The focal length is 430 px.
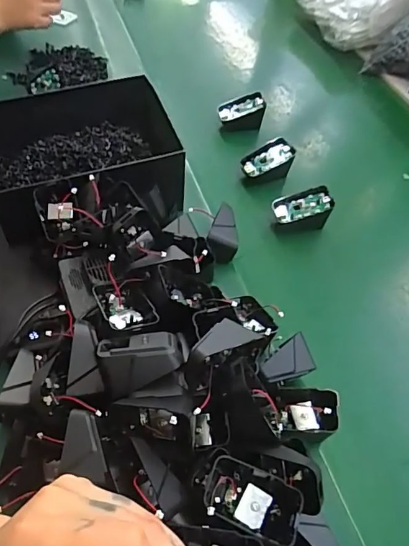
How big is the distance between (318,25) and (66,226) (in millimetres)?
737

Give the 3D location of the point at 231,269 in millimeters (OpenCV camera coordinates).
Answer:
(29, 0, 540)

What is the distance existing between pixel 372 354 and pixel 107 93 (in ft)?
1.55

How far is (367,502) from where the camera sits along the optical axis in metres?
0.38

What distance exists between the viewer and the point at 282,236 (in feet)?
1.99

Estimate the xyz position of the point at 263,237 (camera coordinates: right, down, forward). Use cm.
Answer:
(7.2, -4.0, 59.9)

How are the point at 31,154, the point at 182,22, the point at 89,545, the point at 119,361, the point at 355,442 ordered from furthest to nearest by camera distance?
the point at 182,22 > the point at 31,154 > the point at 355,442 > the point at 119,361 > the point at 89,545

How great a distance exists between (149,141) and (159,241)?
23.5 cm

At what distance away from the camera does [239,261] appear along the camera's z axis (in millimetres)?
554

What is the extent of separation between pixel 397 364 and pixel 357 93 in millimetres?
646

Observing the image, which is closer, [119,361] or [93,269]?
[119,361]

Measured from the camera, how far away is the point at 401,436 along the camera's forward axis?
423 mm

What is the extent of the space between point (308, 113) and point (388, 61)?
0.19m

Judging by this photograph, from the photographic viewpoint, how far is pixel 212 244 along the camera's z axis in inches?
20.72

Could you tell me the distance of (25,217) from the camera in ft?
1.69

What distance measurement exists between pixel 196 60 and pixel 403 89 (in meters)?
0.39

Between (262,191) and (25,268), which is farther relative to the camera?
(262,191)

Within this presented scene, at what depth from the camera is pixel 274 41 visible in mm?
1093

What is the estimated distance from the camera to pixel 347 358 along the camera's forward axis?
488 mm

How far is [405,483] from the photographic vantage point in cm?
39.2

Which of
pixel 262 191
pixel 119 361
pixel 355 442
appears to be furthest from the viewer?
pixel 262 191

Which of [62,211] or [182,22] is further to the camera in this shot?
[182,22]

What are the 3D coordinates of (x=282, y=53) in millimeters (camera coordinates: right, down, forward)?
(157, -459, 1085)
